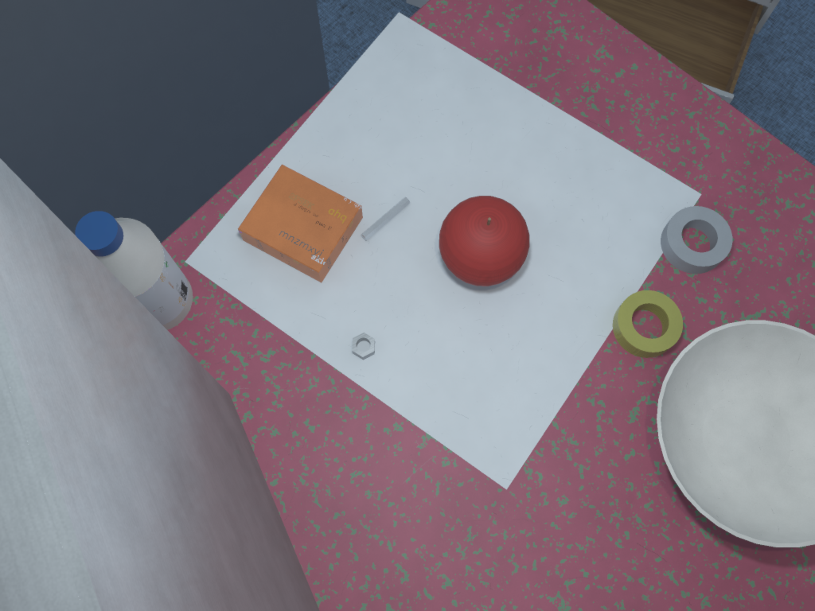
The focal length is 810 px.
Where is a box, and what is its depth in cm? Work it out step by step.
Pixel: (301, 223)
Endpoints: (258, 199), (344, 245)
Span in pixels = √((344 − 258)² + (245 − 199)²) = 98 px
Real span ≈ 8.7 cm
Depth = focal length × real span ÷ span in pixels = 810 × 8.7 ÷ 98 = 71.9 cm
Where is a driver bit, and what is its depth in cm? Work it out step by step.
Pixel: (385, 219)
Endpoints: (363, 238), (408, 199)
Span in pixels = √((408 − 363)² + (238 − 199)²) = 60 px
Real span ≈ 5.6 cm
Depth = focal length × real span ÷ span in pixels = 810 × 5.6 ÷ 60 = 75.6 cm
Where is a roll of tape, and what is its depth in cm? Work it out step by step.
Pixel: (660, 310)
Endpoints: (623, 348), (671, 300)
Span in pixels = √((671 − 623)² + (348 − 300)²) = 68 px
Real span ≈ 6.0 cm
Depth = focal length × real span ÷ span in pixels = 810 × 6.0 ÷ 68 = 71.5 cm
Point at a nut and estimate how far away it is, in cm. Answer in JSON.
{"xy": [363, 338], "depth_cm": 70.4}
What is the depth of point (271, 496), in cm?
66.6
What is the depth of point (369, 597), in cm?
64.6
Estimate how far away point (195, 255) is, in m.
0.74
